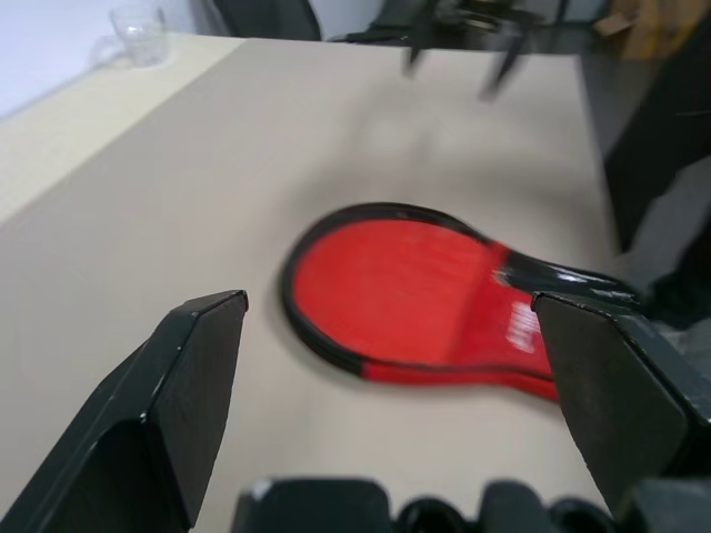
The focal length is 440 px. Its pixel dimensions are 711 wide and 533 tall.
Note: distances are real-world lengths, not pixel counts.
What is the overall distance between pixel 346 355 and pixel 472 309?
0.315 feet

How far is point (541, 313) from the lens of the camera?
10.3 centimetres

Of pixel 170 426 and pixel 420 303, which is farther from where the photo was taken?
pixel 420 303

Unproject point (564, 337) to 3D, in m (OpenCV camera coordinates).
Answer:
(0.044, 0.014, 0.091)

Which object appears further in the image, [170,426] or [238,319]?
[238,319]

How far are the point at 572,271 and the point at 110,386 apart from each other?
330 mm

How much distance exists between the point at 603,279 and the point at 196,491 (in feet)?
1.068

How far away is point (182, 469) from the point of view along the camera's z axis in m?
0.065

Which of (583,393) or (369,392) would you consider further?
(369,392)

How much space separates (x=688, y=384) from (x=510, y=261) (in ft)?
0.945

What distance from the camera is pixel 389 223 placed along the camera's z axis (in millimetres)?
377

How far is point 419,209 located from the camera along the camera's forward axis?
15.03 inches

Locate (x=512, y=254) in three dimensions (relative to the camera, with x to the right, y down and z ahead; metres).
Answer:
(0.125, -0.011, 0.345)

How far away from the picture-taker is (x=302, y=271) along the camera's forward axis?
33.7 cm

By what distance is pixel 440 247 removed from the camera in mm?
355

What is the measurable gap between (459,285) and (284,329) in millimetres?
133

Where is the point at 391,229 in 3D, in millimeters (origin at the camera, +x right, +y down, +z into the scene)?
(31, -34, 373)

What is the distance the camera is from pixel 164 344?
6.9cm

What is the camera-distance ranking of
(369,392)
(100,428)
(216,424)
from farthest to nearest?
(369,392)
(216,424)
(100,428)

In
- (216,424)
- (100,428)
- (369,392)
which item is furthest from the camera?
(369,392)

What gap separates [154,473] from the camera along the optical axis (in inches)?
2.46

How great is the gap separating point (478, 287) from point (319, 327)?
121 mm

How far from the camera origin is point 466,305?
31.0cm
